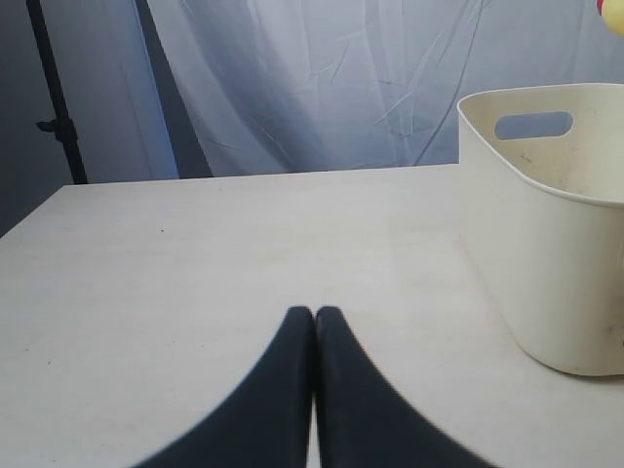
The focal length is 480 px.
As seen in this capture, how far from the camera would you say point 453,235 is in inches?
21.08

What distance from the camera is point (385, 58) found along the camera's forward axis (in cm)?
83.7

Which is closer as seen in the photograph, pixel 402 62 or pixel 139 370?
pixel 139 370

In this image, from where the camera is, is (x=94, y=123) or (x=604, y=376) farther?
(x=94, y=123)

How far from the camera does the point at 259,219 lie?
0.600 meters

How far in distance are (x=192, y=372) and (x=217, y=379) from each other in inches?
0.91

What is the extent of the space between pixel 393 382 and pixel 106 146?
2.862ft

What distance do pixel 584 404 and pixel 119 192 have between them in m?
0.613

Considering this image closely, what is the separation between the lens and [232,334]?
1.363 ft

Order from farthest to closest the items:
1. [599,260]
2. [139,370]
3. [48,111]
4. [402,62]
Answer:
[48,111] → [402,62] → [139,370] → [599,260]

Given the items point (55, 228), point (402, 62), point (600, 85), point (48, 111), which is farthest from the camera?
point (48, 111)

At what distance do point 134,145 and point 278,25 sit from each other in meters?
0.417

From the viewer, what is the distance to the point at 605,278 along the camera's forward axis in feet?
0.999

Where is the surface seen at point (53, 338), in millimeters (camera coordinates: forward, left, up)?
(426, 226, -111)

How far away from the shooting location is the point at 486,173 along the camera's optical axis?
0.385 metres

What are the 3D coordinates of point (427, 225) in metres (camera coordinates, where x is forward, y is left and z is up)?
(0.558, -0.136, -0.016)

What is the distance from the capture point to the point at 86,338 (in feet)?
1.390

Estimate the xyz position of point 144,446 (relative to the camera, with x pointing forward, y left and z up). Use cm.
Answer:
(32.7, 11.1, -15.7)

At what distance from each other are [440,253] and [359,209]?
0.440 ft

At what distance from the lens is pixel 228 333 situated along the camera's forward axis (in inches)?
16.43

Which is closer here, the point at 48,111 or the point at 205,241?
the point at 205,241

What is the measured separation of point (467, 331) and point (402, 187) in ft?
0.938

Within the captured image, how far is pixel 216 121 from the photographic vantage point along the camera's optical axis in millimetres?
916
